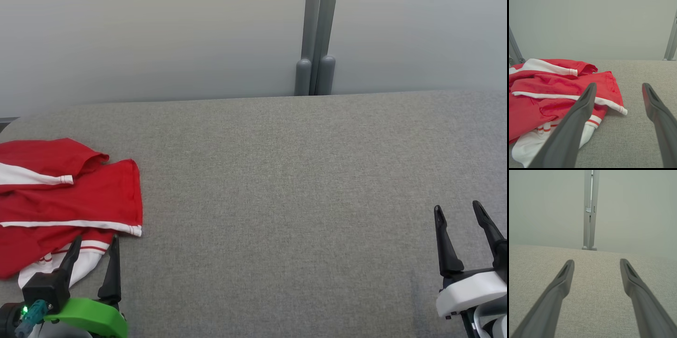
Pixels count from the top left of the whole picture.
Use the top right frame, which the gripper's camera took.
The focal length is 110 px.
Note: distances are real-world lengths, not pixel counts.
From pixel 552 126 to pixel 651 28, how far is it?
2.318 feet

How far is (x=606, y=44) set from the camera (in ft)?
2.352

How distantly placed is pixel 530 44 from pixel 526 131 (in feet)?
2.490

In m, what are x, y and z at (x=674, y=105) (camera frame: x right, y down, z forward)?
(0.176, 0.048, 0.220)

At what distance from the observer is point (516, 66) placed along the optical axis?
34.4 centimetres

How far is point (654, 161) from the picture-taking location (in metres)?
0.157

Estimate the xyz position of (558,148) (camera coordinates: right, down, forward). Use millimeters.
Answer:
(-17, 32, 61)

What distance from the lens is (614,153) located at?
177 mm

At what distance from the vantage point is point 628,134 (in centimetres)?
19.3

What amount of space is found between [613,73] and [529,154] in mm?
264

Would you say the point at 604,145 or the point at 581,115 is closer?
the point at 581,115

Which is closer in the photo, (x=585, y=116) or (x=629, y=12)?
(x=585, y=116)

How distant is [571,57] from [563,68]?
563mm

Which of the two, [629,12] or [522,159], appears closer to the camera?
[522,159]

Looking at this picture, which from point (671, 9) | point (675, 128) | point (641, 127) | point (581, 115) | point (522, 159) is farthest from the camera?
point (671, 9)

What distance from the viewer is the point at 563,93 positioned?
0.208 meters

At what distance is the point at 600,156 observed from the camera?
0.177 m

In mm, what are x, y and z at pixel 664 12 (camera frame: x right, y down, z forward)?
(395, -402, 555)

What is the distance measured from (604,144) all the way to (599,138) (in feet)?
0.043

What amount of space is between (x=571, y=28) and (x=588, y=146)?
0.676 metres

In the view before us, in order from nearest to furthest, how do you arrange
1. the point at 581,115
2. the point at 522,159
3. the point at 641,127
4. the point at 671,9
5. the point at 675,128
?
the point at 675,128, the point at 581,115, the point at 522,159, the point at 641,127, the point at 671,9

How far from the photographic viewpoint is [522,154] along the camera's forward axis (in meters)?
0.175

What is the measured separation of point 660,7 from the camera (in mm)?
546
